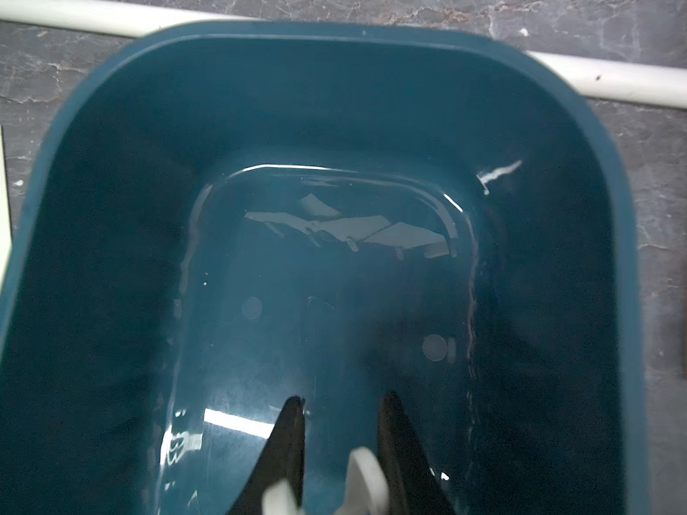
Point (6, 232) vs the teal bin located at (332, 32), which is nearer the lens?
Closer: the teal bin located at (332, 32)

Point (174, 363) vs point (80, 154), which is nearer the lens?
Closer: point (80, 154)

Point (392, 463) vs point (56, 378), which is nearer the lens?
Closer: point (392, 463)

